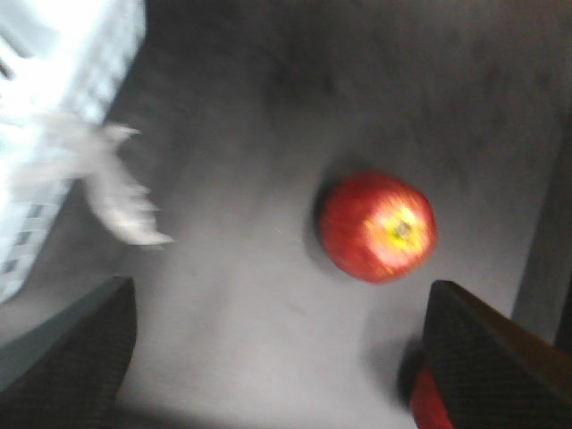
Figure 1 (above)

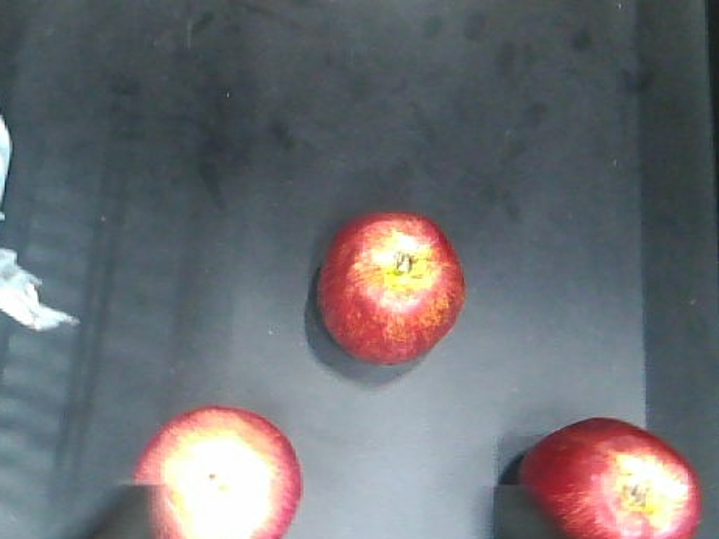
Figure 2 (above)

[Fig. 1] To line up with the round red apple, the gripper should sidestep right.
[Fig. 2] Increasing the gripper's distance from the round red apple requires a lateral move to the right.
